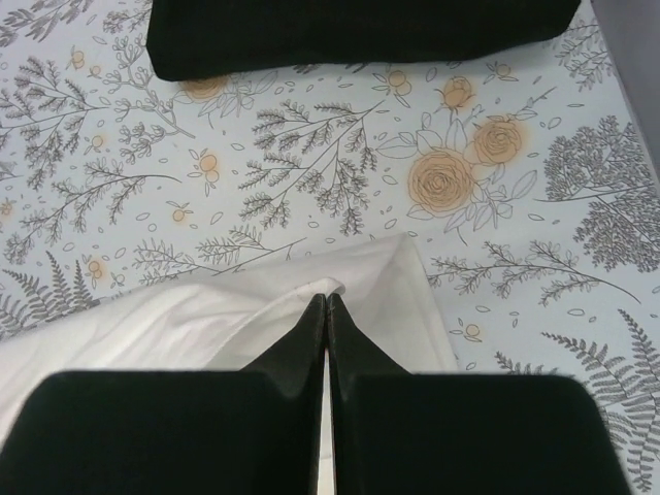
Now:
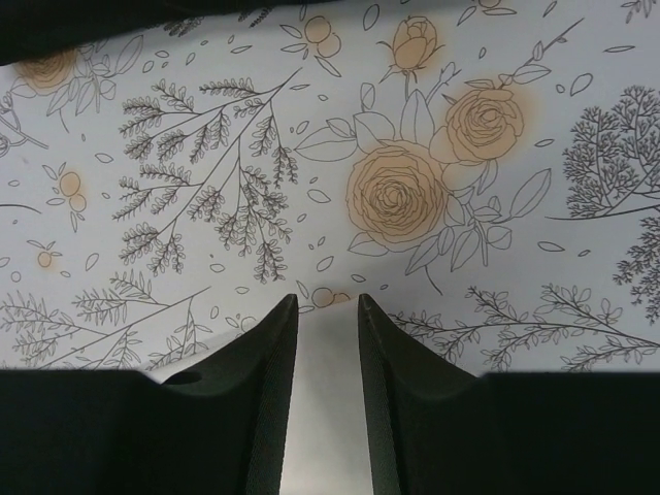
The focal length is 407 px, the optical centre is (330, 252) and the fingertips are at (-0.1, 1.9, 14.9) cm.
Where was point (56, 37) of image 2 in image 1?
[225, 67]
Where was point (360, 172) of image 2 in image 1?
[418, 166]
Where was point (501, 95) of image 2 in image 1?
[508, 125]
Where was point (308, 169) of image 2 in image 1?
[384, 162]
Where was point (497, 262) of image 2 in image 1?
[503, 226]
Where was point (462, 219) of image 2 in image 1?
[482, 198]
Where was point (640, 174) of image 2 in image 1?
[588, 176]
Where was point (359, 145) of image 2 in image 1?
[418, 150]
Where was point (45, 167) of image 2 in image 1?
[191, 151]
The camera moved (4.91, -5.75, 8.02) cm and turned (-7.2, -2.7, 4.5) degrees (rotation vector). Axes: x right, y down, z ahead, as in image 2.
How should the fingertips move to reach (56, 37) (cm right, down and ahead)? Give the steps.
Same point in image 1: (225, 67)
Lens distortion: small
With the camera's turn undone = (225, 67) rotated by (7.2, 2.7, -4.5) degrees = (222, 13)
Shift in x = 222 - 56 = 166 px
Pixels from centre = 222 - 330 = -108 px
Depth = (focal length · move right - pixels from centre · move ahead) / shift = (407 · 4.91 - (-108) · 8.02) / 166 = (1998.37 - (-866.16)) / 166 = 2864.53 / 166 = 17.3 cm
Right of the camera ≈ -11.8 cm
Down from the camera ≈ -9.3 cm
From the fingertips = (right, down, depth) - fingertips = (-11.8, -9.3, 17.3) - (-0.1, 1.9, 14.9) = (-11.7, -11.2, 2.4) cm
Between the fingers? no
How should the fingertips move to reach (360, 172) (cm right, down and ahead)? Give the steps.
Same point in image 1: (418, 166)
Lens distortion: small
With the camera's turn undone = (418, 166) rotated by (7.2, 2.7, -4.5) degrees = (432, 102)
Shift in x = 432 - 360 = 72 px
Pixels from centre = 432 - 330 = 102 px
Depth = (focal length · move right - pixels from centre · move ahead) / shift = (407 · 4.91 - 102 · 8.02) / 72 = (1998.37 - 818.04) / 72 = 1180.33 / 72 = 16.4 cm
Right of the camera = (x - centre x) · depth / focal length = (360 - 330) · 16.4 / 407 = 1.2 cm
Down from the camera = (y - centre y) · depth / focal length = (172 - 252) · 16.4 / 407 = -3.2 cm
From the fingertips = (right, down, depth) - fingertips = (1.2, -3.2, 16.4) - (-0.1, 1.9, 14.9) = (1.3, -5.1, 1.5) cm
Between the fingers? no
